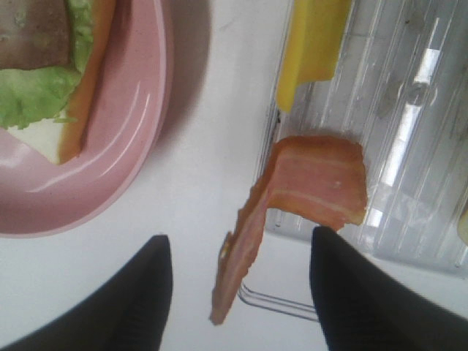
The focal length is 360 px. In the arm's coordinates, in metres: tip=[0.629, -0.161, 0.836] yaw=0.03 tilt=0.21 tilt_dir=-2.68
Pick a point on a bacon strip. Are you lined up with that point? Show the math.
Bacon strip: at (312, 179)
Going straight down, the gripper lands at: (234, 255)
Error right in the picture: about 0.028 m
Error up in the picture: about -0.007 m (as if seen from straight overhead; perspective puts the point's pixel above the landing spot)
Picture right, in the arm's axes = (cos(yaw), sin(yaw)) = (cos(0.03), sin(0.03)) = (1.000, 0.030)
Picture up, in the arm's axes = (-sin(yaw), cos(yaw)) = (-0.030, 1.000)
Move = error right * picture right + error up * picture up = 0.028 * (1.000, 0.030) + (-0.007) * (-0.030, 1.000) = (0.028, -0.006) m
Target = tip + move = (0.629, -0.161) + (0.028, -0.006) = (0.657, -0.167) m
Distance to move = sqrt(0.028^2 + (-0.006)^2) = 0.029 m
Lined up (within 0.02 m)? 0.029 >= 0.02, so no
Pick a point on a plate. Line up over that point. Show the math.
Plate: at (46, 197)
Going straight down, the gripper lands at: (234, 255)
Error right in the picture: about -0.123 m
Error up in the picture: about -0.033 m (as if seen from straight overhead; perspective puts the point's pixel above the landing spot)
Picture right, in the arm's axes = (cos(yaw), sin(yaw)) = (cos(0.03), sin(0.03)) = (1.000, 0.030)
Picture up, in the arm's axes = (-sin(yaw), cos(yaw)) = (-0.030, 1.000)
Move = error right * picture right + error up * picture up = -0.123 * (1.000, 0.030) + (-0.033) * (-0.030, 1.000) = (-0.122, -0.037) m
Target = tip + move = (0.629, -0.161) + (-0.122, -0.037) = (0.507, -0.198) m
Distance to move = sqrt((-0.122)^2 + (-0.037)^2) = 0.127 m
Lined up before the move (within 0.02 m)? 0.127 >= 0.02, so no
